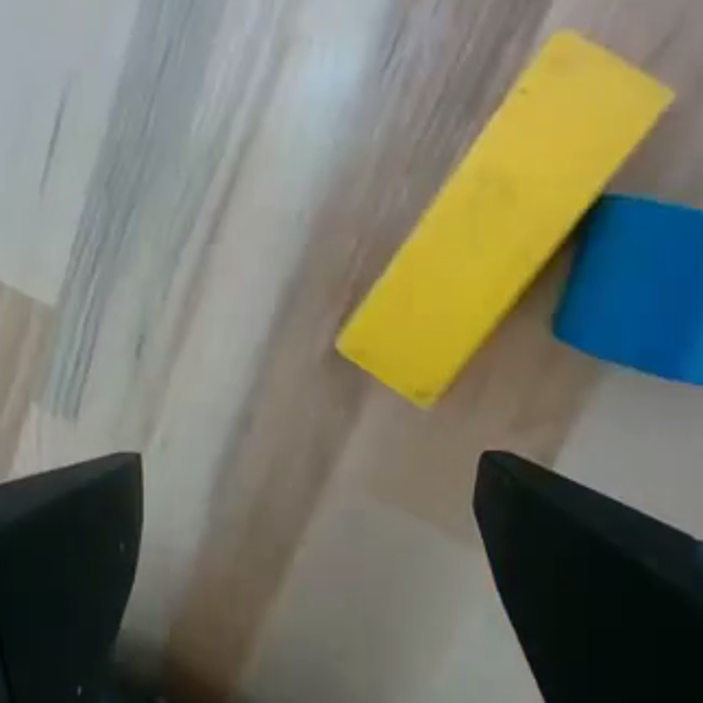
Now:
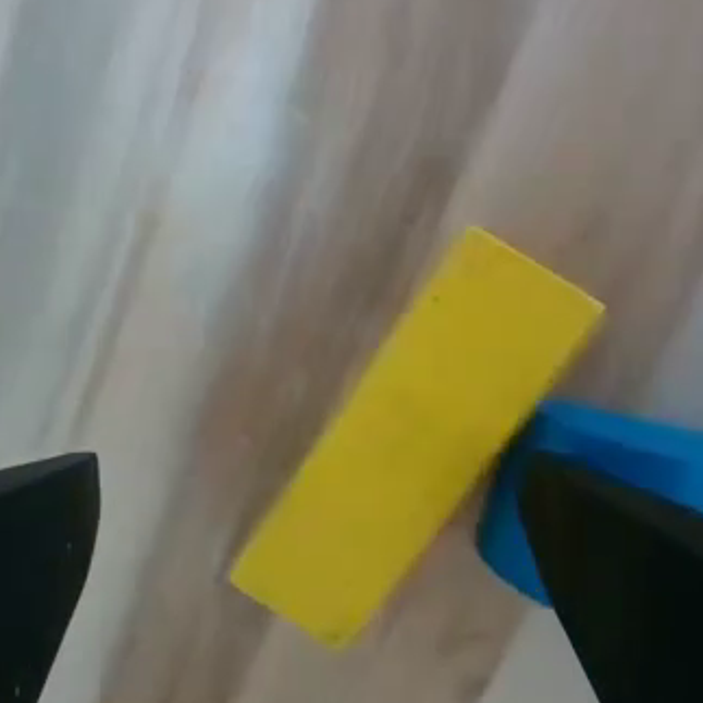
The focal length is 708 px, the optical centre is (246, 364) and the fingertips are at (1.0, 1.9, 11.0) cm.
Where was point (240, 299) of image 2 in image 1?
[357, 113]
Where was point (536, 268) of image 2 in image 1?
[616, 62]
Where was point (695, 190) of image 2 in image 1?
out of view
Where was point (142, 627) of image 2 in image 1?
[258, 402]
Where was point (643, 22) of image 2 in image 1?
out of view
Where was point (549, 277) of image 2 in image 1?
[627, 70]
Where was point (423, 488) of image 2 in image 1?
[498, 270]
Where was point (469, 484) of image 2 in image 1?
[537, 267]
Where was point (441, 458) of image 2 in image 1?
[519, 231]
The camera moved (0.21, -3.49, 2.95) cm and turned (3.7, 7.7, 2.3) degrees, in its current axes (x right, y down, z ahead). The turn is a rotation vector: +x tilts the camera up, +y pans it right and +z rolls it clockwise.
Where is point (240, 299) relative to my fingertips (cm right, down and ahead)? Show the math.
Match in image 1: (357, 113)
Lens distortion: small
Corrected for the turn = (357, 113) rotated by (-3.7, -7.7, -2.3) degrees = (251, 164)
Parallax in y = 164 - 299 = -135 px
Pixels from centre = 164 - 364 = -200 px
Depth = (focal length * move down - pixels from centre * move ahead) / parallax = (708 * (-3.49) - (-200) * 2.95) / (-135) = (-2470.92 - (-590)) / (-135) = -1880.92 / (-135) = 13.9 cm
Right of the camera = (x - centre x) * depth / focal length = (240 - 246) * 13.9 / 708 = -0.1 cm
Down from the camera = (y - centre y) * depth / focal length = (299 - 364) * 13.9 / 708 = -1.3 cm
From the fingertips = (right, down, depth) - fingertips = (-0.1, -1.3, 13.9) - (1.0, 1.9, 11.0) = (-1.1, -3.2, 2.9) cm
Would closing now pinch that exact spot? no
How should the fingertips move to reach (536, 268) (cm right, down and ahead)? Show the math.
Match in image 1: (616, 62)
Lens distortion: small
Corrected for the turn = (616, 62) rotated by (-3.7, -7.7, -2.3) degrees = (485, 118)
Parallax in y = 118 - 268 = -150 px
Pixels from centre = 118 - 364 = -246 px
Depth = (focal length * move down - pixels from centre * move ahead) / parallax = (708 * (-3.49) - (-246) * 2.95) / (-150) = (-2470.92 - (-725.7)) / (-150) = -1745.22 / (-150) = 11.6 cm
Right of the camera = (x - centre x) * depth / focal length = (536 - 246) * 11.6 / 708 = 4.8 cm
Down from the camera = (y - centre y) * depth / focal length = (268 - 364) * 11.6 / 708 = -1.6 cm
From the fingertips = (right, down, depth) - fingertips = (4.8, -1.6, 11.6) - (1.0, 1.9, 11.0) = (3.8, -3.5, 0.6) cm
Would closing now pinch that exact spot? no
